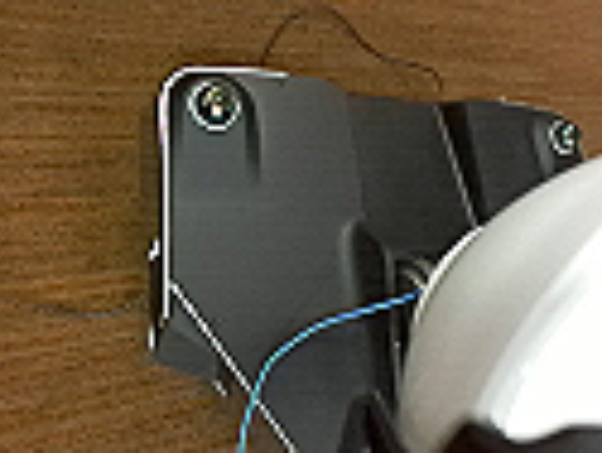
What's the depth to the white bowl at (575, 301)?
(A) 3.3 inches (B) 4.7 inches (C) 2.4 inches
Answer:
(B)
Which is further into the scene, the spot at (21, 79) or the spot at (469, 325)?
(A) the spot at (469, 325) (B) the spot at (21, 79)
Answer:
(B)
How far is the spot at (541, 243) from me, looking through this camera?
(A) 5.5 inches (B) 1.2 inches (C) 3.3 inches (D) 1.9 inches
Answer:
(A)
Need depth of the spot at (267, 320) from the camera.
(A) 17.5 inches (B) 3.6 inches (C) 8.0 inches (D) 38.5 inches
Answer:
(A)
Give me the direct distance from the white bowl at (575, 301) to the spot at (195, 344).
(A) 15.9 inches (B) 11.1 inches
Answer:
(A)
